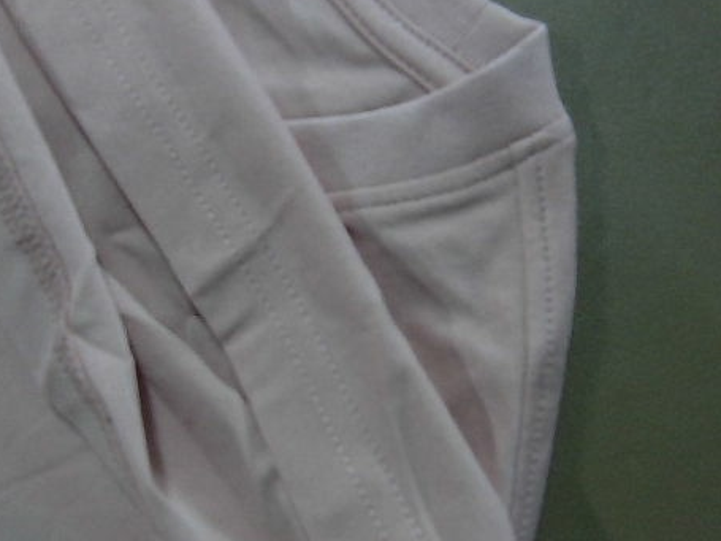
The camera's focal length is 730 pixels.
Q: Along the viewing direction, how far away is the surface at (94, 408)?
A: 15.1 centimetres
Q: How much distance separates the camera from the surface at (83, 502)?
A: 15.0 centimetres
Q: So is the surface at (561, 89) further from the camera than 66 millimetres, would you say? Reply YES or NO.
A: YES
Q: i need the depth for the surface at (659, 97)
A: 15.4 centimetres
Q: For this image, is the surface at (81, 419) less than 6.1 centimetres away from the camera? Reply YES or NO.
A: NO
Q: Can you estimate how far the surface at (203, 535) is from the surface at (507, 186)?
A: 9.5 centimetres
